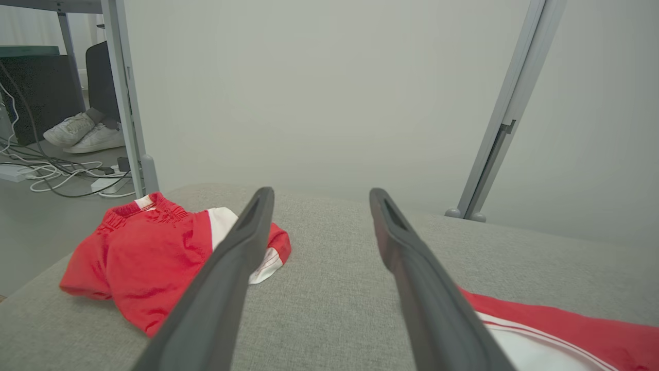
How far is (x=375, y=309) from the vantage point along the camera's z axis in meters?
0.23

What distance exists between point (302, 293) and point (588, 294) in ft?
1.06

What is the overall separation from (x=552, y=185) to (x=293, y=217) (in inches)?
27.22

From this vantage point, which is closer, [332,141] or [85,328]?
[85,328]

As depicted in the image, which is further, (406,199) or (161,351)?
(406,199)

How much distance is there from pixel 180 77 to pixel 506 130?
2.835ft

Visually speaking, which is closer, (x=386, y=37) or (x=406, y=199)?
(x=386, y=37)

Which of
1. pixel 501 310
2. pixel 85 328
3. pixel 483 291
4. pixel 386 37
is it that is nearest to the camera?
pixel 85 328

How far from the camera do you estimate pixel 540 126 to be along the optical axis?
0.59m

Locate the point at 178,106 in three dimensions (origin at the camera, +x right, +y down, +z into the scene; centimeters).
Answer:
(-43.7, -21.1, 71.9)

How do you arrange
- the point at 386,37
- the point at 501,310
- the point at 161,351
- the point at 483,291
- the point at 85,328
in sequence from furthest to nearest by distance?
the point at 386,37
the point at 483,291
the point at 501,310
the point at 85,328
the point at 161,351

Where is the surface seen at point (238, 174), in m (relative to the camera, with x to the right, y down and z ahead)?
(-0.281, -0.014, 0.777)

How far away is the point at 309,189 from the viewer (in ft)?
2.48

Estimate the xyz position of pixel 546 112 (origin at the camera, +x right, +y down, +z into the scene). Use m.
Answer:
(0.511, -0.157, 0.575)

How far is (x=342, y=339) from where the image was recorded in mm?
205

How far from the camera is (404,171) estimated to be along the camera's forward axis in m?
0.69

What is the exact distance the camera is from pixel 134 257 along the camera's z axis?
20.9cm

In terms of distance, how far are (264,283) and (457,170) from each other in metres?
0.59

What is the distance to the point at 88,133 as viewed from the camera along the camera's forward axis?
1.33 metres

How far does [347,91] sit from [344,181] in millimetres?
247

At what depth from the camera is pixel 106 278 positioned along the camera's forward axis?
0.19 meters

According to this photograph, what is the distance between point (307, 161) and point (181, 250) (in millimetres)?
512

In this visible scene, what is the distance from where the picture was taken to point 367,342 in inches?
8.03
